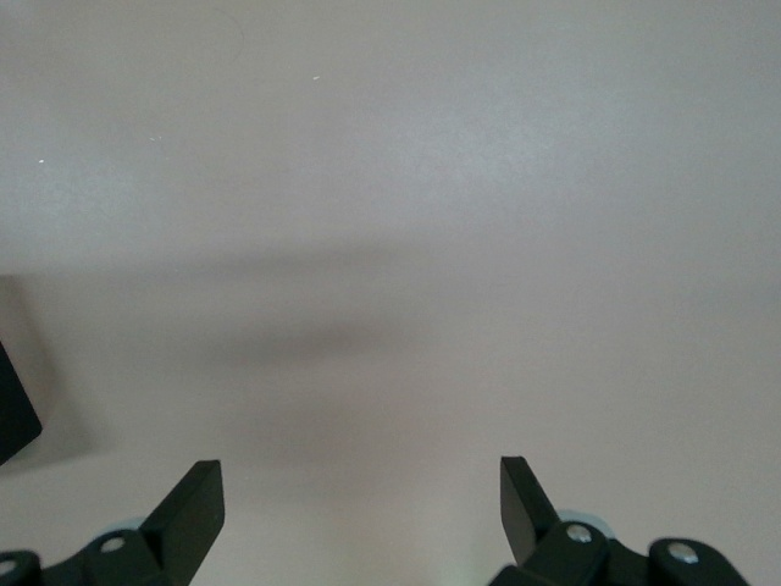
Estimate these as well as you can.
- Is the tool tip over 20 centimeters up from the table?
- Yes.
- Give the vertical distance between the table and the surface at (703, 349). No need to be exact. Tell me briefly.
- It's 0 centimeters up.
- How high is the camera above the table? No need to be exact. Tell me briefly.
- It's 56 centimeters up.
